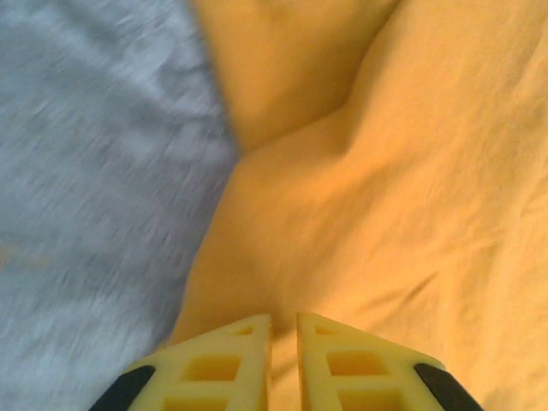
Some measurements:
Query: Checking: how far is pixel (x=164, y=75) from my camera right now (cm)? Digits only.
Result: 9.9
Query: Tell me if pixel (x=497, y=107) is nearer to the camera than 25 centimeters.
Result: Yes
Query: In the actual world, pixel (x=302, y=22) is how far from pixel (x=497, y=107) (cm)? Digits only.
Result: 8.3
